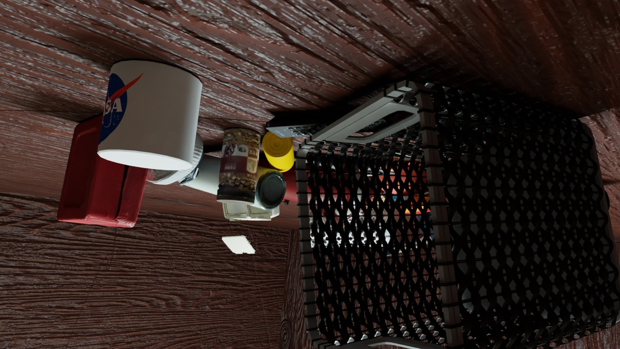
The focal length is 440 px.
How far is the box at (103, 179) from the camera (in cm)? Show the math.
Opposite edges: (101, 115), (79, 223)
Real size parallel to the image plane ≈ 16.3 cm
Size in the image = √((101 - 79)² + (223 - 115)²) = 110 px
Depth = focal length × real size / size in the image = 440 × 16.3 / 110 = 65.2 cm
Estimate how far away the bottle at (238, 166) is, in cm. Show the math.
Opposite edges: (243, 128), (235, 202)
Real size parallel to the image plane ≈ 10.9 cm
Size in the image = √((243 - 235)² + (202 - 128)²) = 74 px
Depth = focal length × real size / size in the image = 440 × 10.9 / 74 = 64.8 cm
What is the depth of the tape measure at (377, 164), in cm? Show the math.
Opposite edges: (363, 160), (398, 158)
Real size parallel to the image plane ≈ 5.7 cm
Size in the image = √((398 - 363)² + (160 - 158)²) = 35 px
Depth = focal length × real size / size in the image = 440 × 5.7 / 35 = 71.7 cm
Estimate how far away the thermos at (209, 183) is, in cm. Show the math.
Opposite edges: (194, 169), (284, 196)
Real size parallel to the image plane ≈ 16.2 cm
Size in the image = √((284 - 194)² + (196 - 169)²) = 94 px
Depth = focal length × real size / size in the image = 440 × 16.2 / 94 = 75.8 cm
